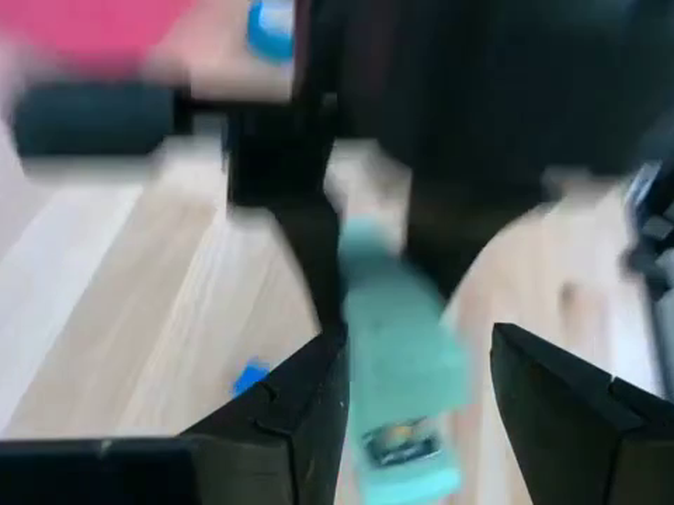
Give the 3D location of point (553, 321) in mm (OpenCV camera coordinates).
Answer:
(173, 55, 347)

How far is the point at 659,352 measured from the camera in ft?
1.17

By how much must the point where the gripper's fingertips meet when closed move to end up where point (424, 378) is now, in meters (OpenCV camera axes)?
(0.005, 0.015, 0.016)

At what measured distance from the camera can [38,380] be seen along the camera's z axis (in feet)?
0.80

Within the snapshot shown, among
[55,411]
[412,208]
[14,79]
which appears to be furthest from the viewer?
[14,79]

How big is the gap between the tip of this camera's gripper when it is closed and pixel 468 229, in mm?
50

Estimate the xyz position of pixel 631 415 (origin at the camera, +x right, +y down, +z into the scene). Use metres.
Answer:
(0.041, 0.023, 0.059)

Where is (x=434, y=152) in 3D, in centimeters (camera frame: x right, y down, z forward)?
(1.9, -1.9, 8.7)

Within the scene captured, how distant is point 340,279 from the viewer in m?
0.15

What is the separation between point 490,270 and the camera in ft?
1.17

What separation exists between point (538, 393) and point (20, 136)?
11.5 centimetres

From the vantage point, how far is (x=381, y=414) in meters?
0.13

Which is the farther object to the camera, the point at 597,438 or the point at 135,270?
the point at 135,270

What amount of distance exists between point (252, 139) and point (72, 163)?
40 millimetres

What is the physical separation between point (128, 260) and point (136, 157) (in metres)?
0.20

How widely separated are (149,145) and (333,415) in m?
0.07

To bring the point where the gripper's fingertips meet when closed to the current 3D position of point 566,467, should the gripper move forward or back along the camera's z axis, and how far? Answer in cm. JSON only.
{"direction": "back", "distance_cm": 3.9}

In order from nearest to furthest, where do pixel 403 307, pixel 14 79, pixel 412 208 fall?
pixel 403 307, pixel 412 208, pixel 14 79

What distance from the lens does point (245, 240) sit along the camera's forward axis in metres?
0.32

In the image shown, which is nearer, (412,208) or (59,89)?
(59,89)

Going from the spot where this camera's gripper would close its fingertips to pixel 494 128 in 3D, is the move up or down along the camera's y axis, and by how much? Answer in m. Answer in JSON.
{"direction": "up", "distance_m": 0.042}

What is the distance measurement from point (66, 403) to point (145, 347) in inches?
1.76

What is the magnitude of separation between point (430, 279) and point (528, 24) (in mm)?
102

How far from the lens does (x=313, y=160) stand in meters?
0.12

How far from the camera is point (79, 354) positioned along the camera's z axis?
10.05 inches

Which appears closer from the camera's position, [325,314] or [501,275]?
[325,314]

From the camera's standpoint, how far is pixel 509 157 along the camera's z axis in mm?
81
